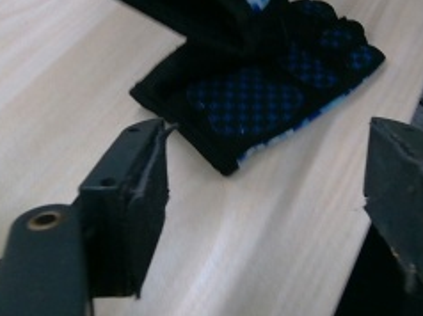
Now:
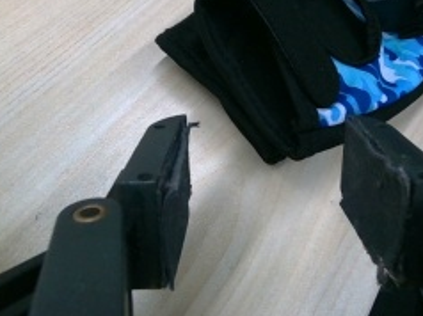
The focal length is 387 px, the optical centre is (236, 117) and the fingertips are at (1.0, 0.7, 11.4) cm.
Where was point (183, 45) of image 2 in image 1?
[150, 94]
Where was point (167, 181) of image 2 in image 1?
[132, 187]
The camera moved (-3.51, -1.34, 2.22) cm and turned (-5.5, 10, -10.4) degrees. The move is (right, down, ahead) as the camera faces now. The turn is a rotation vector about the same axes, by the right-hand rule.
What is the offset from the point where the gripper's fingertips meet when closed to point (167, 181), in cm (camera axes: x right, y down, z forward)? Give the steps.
Same point in image 1: (132, 187)
Lens distortion: small
Corrected for the turn = (132, 187) rotated by (5.5, -10, 10.4) degrees = (49, 125)
Parallax in x = 49 − 167 = -118 px
Pixels from centre = 49 − 236 = -187 px
Depth = (focal length × move right − pixels from centre × move ahead) ÷ parallax = (387 × (-3.51) − (-187) × 2.22) ÷ (-118) = (-1358.37 − (-415.14)) ÷ (-118) = -943.23 ÷ (-118) = 8.0 cm
Right of the camera = (x − centre x) × depth ÷ focal length = (167 − 236) × 8.0 ÷ 387 = -1.4 cm
Down from the camera = (y − centre y) × depth ÷ focal length = (181 − 117) × 8.0 ÷ 387 = 1.3 cm
Offset = (right, down, depth) − fingertips = (-1.4, 1.3, 8.0) − (1.0, 0.7, 11.4) = (-2.4, 0.6, -3.4) cm
Between the fingers? maybe
